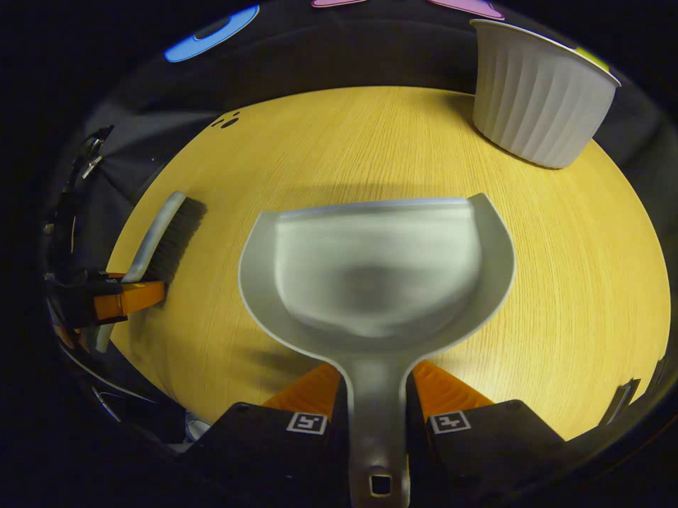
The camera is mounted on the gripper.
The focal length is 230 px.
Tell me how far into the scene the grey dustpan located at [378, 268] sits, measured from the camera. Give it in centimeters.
Maybe 17.4 cm.
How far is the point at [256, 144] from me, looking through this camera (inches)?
13.5 in.
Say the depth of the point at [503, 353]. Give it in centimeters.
Estimated at 13.0 cm.
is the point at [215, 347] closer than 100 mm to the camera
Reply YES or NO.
NO
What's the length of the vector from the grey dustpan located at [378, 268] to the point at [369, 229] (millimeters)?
I'd say 38 mm.
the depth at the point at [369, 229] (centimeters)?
Its depth is about 18.5 cm.
